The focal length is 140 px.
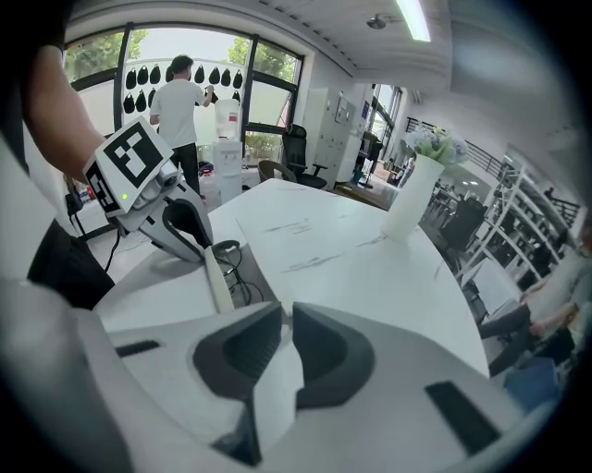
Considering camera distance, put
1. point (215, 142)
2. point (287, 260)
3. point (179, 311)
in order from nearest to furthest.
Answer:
point (179, 311) → point (287, 260) → point (215, 142)

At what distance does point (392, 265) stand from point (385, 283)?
0.069 meters

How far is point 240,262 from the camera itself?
0.207 m

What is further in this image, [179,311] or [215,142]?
[215,142]

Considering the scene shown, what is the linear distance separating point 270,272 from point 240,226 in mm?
135

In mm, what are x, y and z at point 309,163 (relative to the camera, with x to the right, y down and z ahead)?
(346, -1239, 2209)

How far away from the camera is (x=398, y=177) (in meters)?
4.370

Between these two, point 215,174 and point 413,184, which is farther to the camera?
point 215,174

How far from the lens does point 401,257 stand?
293 mm

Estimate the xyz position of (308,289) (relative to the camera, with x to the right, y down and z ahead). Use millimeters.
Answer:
(28, 80, 197)

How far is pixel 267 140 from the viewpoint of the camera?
229.1 centimetres

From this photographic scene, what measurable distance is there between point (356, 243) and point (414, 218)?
187 mm

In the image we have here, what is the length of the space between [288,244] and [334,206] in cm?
27.3

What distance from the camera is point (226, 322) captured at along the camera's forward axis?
0.065 meters

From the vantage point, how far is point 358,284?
0.215 meters

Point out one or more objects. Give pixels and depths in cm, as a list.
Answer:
- lid (217, 277): 17.1 cm

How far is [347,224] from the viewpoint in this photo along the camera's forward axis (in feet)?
1.221

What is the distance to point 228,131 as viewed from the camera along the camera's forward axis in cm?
131.6
